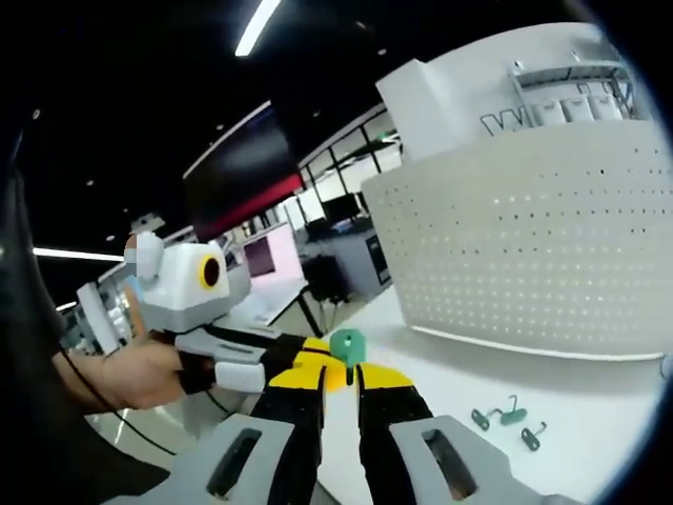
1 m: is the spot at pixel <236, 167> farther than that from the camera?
no
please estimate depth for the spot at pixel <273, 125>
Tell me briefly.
The distance from the camera to the spot at pixel <273, 125> is 0.59 m.
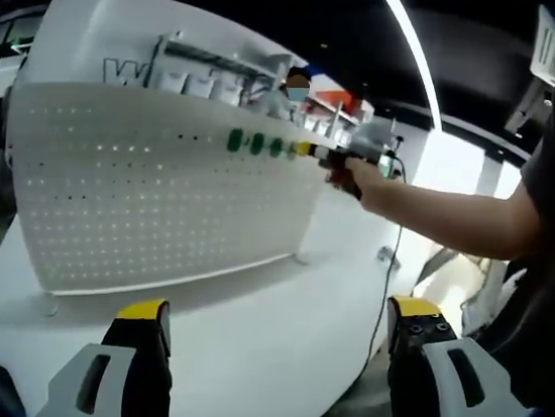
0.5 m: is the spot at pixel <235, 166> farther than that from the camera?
no
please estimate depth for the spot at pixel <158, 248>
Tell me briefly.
The distance from the camera to the spot at pixel <158, 248> is 0.36 m.
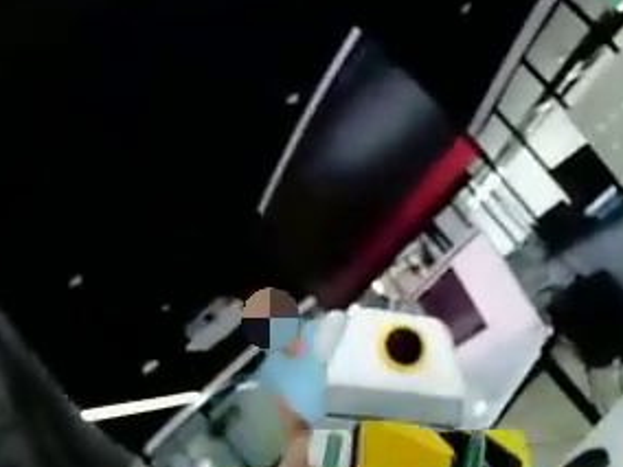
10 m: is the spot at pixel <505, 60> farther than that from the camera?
no
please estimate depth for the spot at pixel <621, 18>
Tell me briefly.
The distance from the camera to the spot at pixel <621, 18> is 2.93 m.
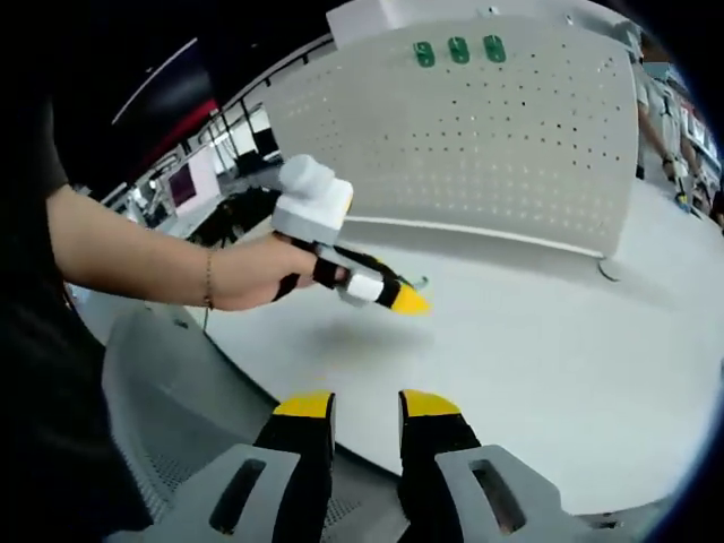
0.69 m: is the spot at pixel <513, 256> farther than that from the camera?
no
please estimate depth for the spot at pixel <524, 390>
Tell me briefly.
The distance from the camera to the spot at pixel <524, 390> is 0.18 m.
